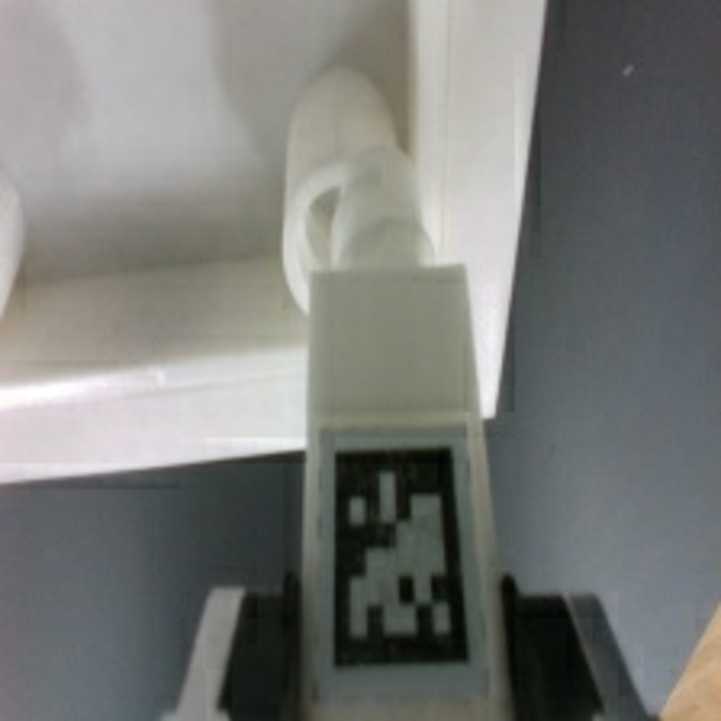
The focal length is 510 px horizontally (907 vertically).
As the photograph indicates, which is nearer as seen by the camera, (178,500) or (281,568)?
(178,500)

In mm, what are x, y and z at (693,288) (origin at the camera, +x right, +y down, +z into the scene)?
(121, -14, 189)

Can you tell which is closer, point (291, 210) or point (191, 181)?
point (291, 210)

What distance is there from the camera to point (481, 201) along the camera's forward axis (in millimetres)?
132

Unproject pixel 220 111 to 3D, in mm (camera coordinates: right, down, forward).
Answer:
(-42, -40, 147)

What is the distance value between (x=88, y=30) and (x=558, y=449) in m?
0.196

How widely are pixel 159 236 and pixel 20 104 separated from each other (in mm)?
41

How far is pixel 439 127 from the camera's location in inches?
4.83

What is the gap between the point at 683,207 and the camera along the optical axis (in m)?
0.173

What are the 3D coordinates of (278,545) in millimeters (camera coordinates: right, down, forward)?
(-42, 52, 246)

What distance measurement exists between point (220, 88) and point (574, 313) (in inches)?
5.22

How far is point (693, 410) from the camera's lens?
218mm

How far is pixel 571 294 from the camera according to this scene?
0.187 metres

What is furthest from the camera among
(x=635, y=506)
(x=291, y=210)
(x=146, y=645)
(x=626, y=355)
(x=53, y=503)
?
(x=146, y=645)

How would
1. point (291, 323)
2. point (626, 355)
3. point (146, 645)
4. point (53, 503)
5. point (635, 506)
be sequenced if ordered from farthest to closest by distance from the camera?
point (146, 645), point (635, 506), point (53, 503), point (626, 355), point (291, 323)

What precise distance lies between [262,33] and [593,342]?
5.46 inches

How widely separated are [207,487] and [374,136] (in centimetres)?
13.3

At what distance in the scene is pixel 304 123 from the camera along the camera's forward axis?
141 millimetres

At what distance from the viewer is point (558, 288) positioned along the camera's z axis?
0.185 m

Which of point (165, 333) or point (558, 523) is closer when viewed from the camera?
point (165, 333)

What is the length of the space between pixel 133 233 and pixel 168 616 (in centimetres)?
14.8

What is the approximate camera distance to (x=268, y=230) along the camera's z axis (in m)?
0.165

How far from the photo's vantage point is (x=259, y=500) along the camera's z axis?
231mm
